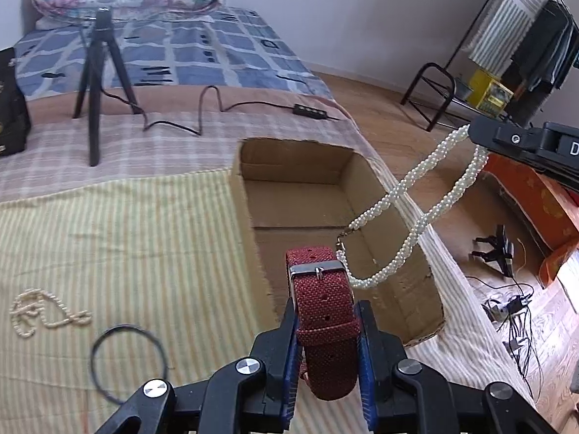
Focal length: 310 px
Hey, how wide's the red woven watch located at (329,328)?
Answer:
0.8 inches.
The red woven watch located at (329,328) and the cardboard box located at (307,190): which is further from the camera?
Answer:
The cardboard box.
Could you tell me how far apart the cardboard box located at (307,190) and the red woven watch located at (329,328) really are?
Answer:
12.6 inches.
